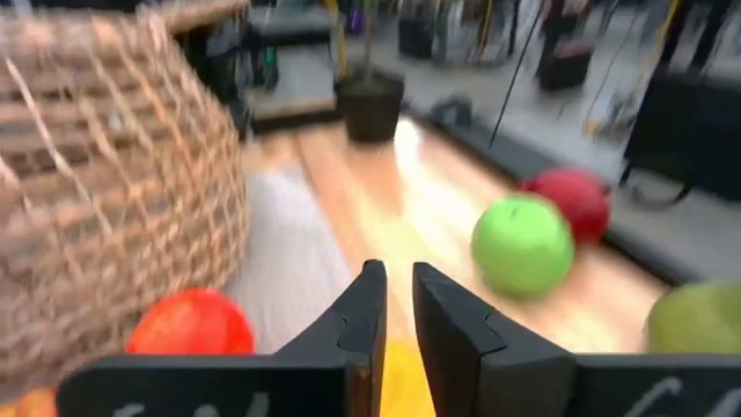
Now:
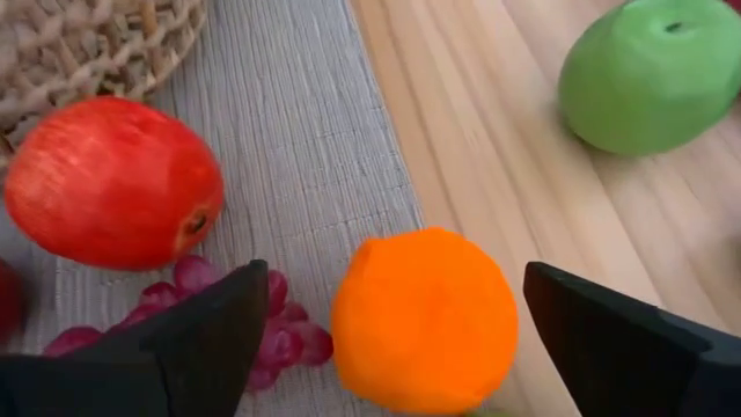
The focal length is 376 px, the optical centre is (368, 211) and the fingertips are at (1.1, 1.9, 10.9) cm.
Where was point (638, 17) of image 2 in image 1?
[495, 214]
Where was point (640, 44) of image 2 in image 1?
[501, 225]
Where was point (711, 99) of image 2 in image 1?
[550, 247]
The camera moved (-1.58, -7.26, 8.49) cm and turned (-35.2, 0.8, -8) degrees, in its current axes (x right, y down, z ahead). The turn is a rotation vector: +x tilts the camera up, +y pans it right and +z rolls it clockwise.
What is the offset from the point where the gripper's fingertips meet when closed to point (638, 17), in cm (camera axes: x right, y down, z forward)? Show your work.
In image 1: (495, 214)
Lens distortion: small
Without the rotation = (495, 214) rotated by (35.2, -0.8, 8) degrees = (530, -24)
Disparity in x = 530 - 638 = -108 px
Pixels from centre = 530 - 368 = 162 px
Depth = (focal length * move right - pixels from centre * move ahead) / disparity = (376 * (-1.58) - 162 * 8.49) / (-108) = (-594.08 - 1375.38) / (-108) = -1969.46 / (-108) = 18.2 cm
Right of the camera ~ 13.2 cm
Down from the camera ~ -9.5 cm
Offset = (right, down, depth) - fingertips = (13.2, -9.5, 18.2) - (1.1, 1.9, 10.9) = (12.1, -11.4, 7.3) cm
Between the fingers? no
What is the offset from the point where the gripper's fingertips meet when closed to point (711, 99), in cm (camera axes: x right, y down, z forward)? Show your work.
In image 1: (550, 247)
Lens distortion: small
Without the rotation = (550, 247) rotated by (35.2, -0.8, 8) degrees = (575, 28)
Disparity in x = 575 - 711 = -136 px
Pixels from centre = 575 - 368 = 207 px
Depth = (focal length * move right - pixels from centre * move ahead) / disparity = (376 * (-1.58) - 207 * 8.49) / (-136) = (-594.08 - 1757.43) / (-136) = -2351.51 / (-136) = 17.3 cm
Right of the camera ~ 16.0 cm
Down from the camera ~ -5.3 cm
Offset = (right, down, depth) - fingertips = (16.0, -5.3, 17.3) - (1.1, 1.9, 10.9) = (14.9, -7.2, 6.4) cm
Between the fingers? no
